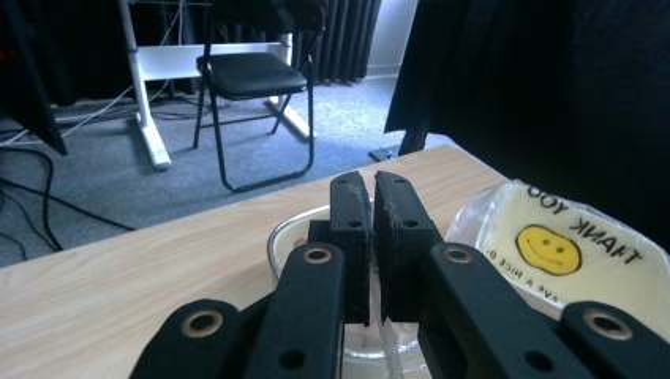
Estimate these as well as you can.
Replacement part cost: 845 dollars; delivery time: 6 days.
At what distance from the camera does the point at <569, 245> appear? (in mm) 365 millimeters
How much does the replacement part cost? The replacement part costs 845 dollars.
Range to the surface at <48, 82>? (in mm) 1617 millimeters
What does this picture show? A black gripper reaches over a clear container on a wooden table, with a smiley-face bag to the right and a folding chair on the carpet behind.
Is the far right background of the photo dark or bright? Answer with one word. Dark
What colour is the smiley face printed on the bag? Yellow with dark outlines
